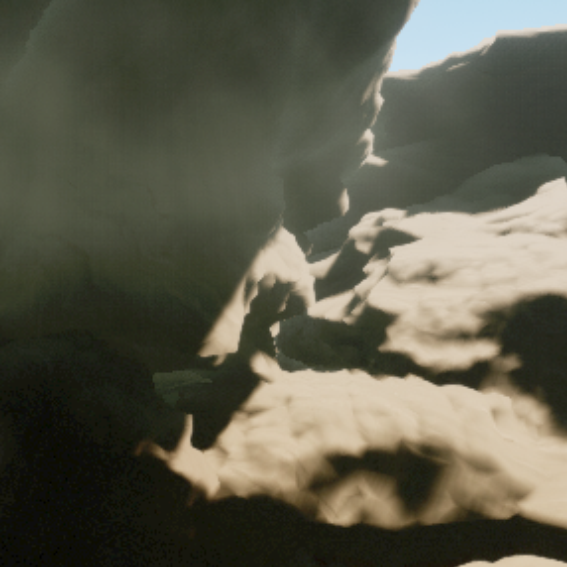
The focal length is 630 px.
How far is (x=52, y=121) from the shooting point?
92.8 feet

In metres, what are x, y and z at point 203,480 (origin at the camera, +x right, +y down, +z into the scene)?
(-3.17, 7.63, 24.24)

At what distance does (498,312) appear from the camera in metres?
32.3

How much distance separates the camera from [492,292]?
1298 inches

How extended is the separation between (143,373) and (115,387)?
392 cm

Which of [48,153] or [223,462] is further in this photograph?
[48,153]

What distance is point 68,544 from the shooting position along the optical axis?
21669mm

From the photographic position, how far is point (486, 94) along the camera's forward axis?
194ft

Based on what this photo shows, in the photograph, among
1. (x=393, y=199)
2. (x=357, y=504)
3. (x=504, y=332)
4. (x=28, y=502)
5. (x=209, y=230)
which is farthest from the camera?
(x=393, y=199)

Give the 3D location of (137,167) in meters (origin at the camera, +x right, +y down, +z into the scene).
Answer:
(-6.80, -5.34, 28.90)

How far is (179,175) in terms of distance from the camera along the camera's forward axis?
2824 centimetres

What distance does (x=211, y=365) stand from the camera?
27136 mm

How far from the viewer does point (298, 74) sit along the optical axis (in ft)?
108

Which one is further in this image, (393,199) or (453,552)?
(393,199)

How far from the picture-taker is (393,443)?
2587cm

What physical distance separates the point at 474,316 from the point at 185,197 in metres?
15.3

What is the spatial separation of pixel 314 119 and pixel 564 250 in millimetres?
15563

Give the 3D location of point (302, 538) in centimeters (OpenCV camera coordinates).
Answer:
(66, 999, 2484)

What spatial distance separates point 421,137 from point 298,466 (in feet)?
155

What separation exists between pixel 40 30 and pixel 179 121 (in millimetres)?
7660

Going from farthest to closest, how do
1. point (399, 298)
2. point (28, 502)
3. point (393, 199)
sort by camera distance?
point (393, 199) > point (399, 298) > point (28, 502)

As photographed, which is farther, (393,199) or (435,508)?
(393,199)

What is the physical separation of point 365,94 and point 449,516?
85.5 ft
